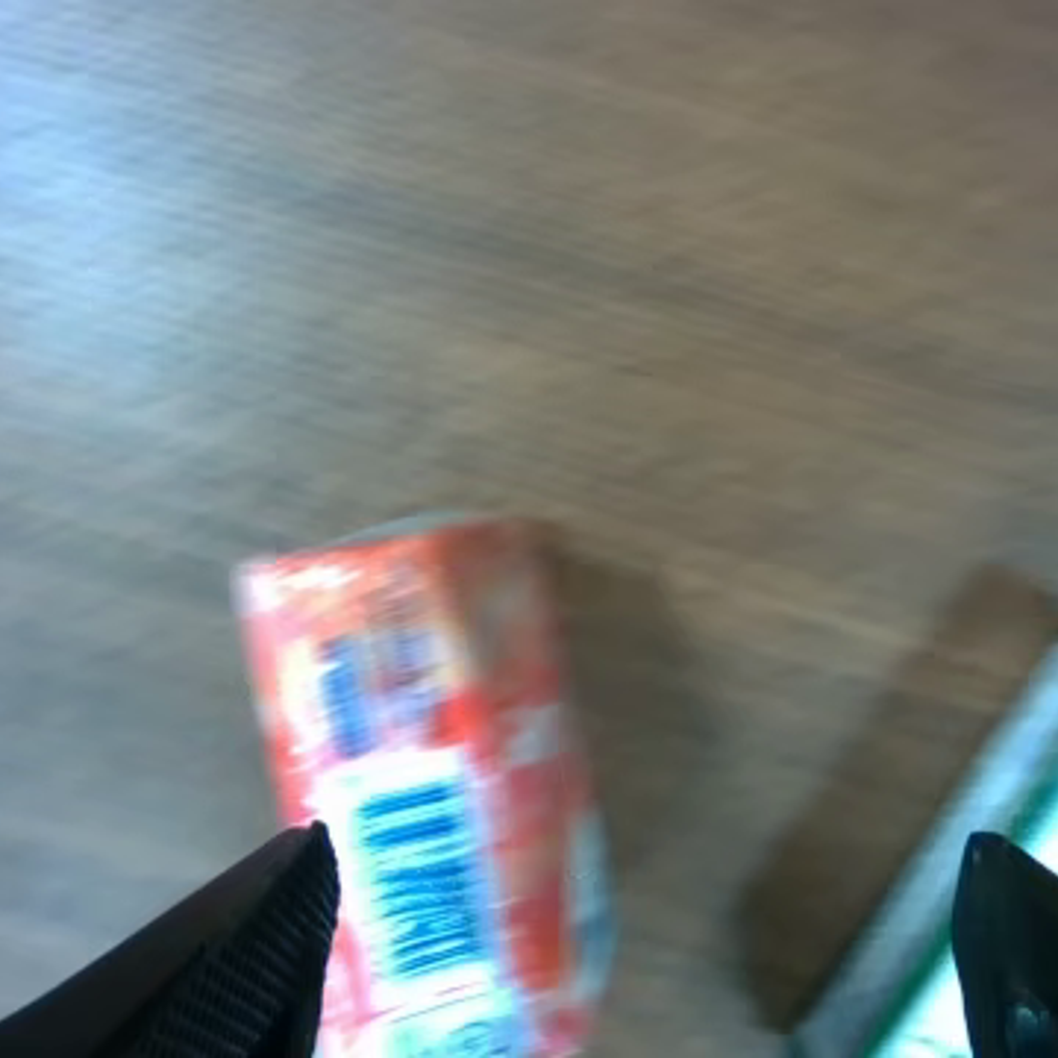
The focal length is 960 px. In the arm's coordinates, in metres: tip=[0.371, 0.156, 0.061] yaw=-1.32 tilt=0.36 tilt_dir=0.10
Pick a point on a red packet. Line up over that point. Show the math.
Red packet: pixel (421, 736)
Going straight down, the gripper lands at: (620, 696)
Error right in the picture: about -0.025 m
Error up in the picture: about 0.008 m, after correcting for the viewing angle (in raw pixels, the point is below the landing spot)
Picture right, in the arm's axes = (cos(yaw), sin(yaw)) = (cos(-1.32), sin(-1.32)) = (0.248, -0.969)
Picture up, in the arm's axes = (-sin(yaw), cos(yaw)) = (0.969, 0.248)
Move = error right * picture right + error up * picture up = -0.025 * (0.248, -0.969) + 0.008 * (0.969, 0.248) = (0.002, 0.026) m
Goal = tip + move = (0.371, 0.156) + (0.002, 0.026) = (0.373, 0.182) m
Length of the move = sqrt(0.002^2 + 0.026^2) = 0.026 m
Lined up already (within 0.02 m)? 0.026 >= 0.02, so no
